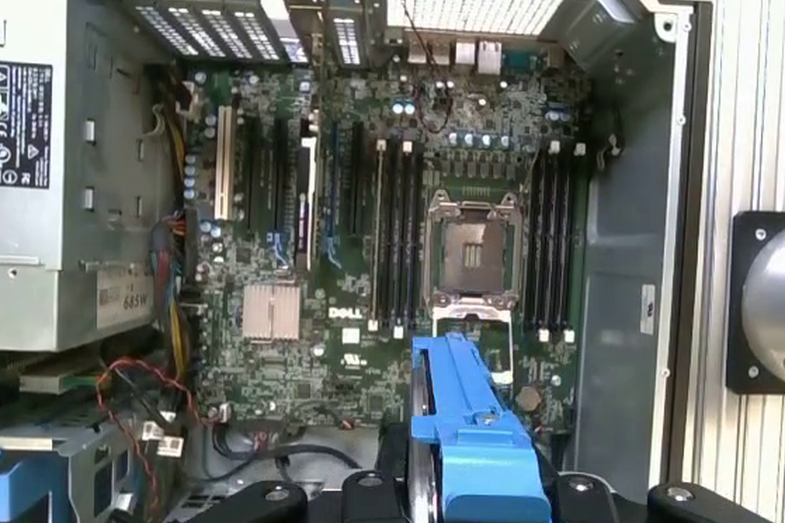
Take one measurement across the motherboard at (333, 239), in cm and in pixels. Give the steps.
Real size ≈ 31.5 cm
Opposite edges: (188, 238), (581, 243)
Apparent size = √((581 - 188)² + (243 - 238)²) = 393 px
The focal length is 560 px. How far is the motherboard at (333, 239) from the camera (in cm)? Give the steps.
Depth = focal length · real size / apparent size = 560 · 31.5 / 393 = 44.9 cm
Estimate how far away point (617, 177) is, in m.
0.413
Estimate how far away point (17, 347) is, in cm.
29.7
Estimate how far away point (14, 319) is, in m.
0.296
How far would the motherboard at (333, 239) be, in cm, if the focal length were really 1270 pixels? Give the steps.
Depth = focal length · real size / apparent size = 1270 · 31.5 / 393 = 101.8 cm
